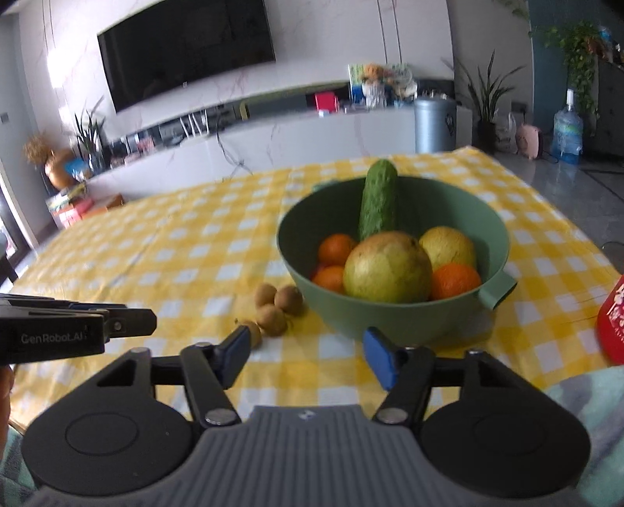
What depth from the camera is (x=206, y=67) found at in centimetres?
147.6

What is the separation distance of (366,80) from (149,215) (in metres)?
1.618

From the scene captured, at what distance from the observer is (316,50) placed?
1497 millimetres

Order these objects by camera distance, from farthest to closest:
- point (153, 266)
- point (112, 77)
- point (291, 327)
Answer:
point (112, 77) → point (153, 266) → point (291, 327)

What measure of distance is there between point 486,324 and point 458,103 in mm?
2046

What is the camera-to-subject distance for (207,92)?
1654 millimetres

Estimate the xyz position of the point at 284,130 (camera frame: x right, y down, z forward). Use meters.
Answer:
(-0.134, -0.787, 1.616)

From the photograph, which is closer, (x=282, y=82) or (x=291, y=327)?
(x=291, y=327)

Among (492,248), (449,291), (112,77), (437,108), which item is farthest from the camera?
(112,77)

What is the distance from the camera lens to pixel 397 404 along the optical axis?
0.202ft

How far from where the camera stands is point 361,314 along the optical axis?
0.577 ft

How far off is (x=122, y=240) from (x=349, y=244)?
447 millimetres

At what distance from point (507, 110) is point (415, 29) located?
3.119 feet

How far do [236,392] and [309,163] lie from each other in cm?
168.1

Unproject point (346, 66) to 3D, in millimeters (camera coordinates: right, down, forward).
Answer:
(251, -1264, 1567)

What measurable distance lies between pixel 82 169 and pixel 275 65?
5.535 feet

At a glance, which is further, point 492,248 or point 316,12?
point 316,12

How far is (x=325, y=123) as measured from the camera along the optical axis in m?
1.590

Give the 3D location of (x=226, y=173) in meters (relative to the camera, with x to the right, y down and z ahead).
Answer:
(-0.518, -0.572, 1.764)

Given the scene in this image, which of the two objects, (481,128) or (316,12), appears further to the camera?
(481,128)

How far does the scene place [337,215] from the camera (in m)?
0.306

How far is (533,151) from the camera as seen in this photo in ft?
4.878

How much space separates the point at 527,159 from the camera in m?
1.523
